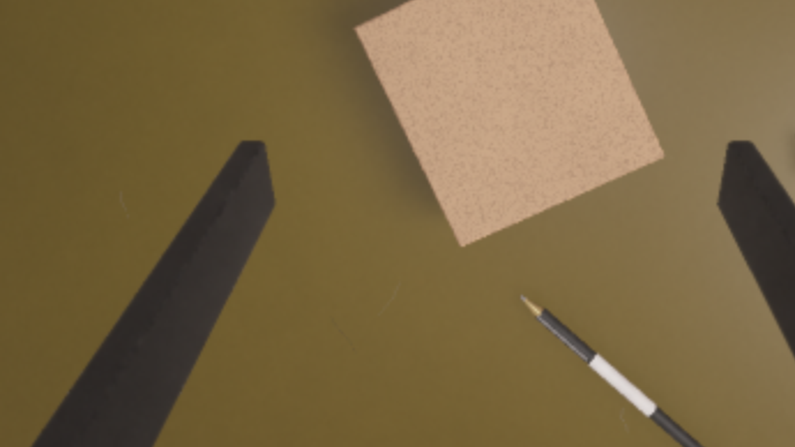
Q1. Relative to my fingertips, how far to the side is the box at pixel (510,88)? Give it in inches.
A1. 0.2 right

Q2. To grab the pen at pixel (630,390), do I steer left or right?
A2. right

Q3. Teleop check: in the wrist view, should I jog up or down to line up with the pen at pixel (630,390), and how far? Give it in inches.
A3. 8.6 down

